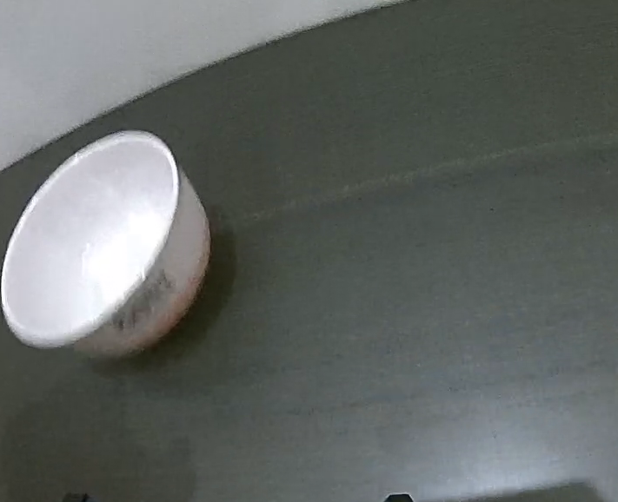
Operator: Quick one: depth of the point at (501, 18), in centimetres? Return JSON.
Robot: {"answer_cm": 30.2}
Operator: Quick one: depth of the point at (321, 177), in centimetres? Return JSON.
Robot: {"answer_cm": 28.4}
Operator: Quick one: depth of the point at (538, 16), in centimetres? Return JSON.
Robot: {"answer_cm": 29.3}
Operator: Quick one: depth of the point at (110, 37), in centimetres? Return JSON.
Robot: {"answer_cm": 34.1}
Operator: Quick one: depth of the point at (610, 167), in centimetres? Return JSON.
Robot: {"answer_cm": 22.8}
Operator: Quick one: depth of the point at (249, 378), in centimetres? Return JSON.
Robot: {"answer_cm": 23.9}
